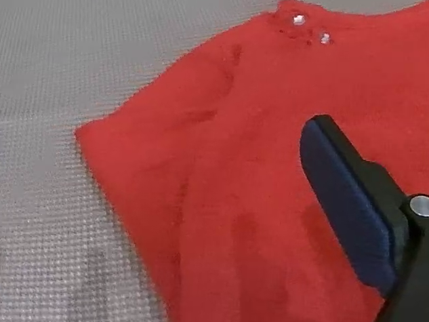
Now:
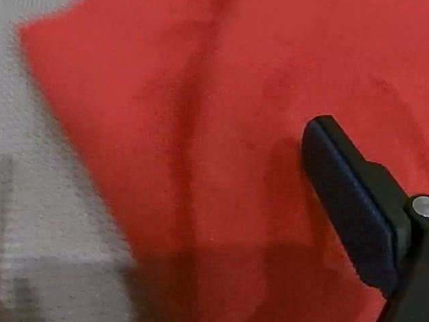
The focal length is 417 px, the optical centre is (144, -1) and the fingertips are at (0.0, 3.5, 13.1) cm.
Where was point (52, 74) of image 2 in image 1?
[92, 165]
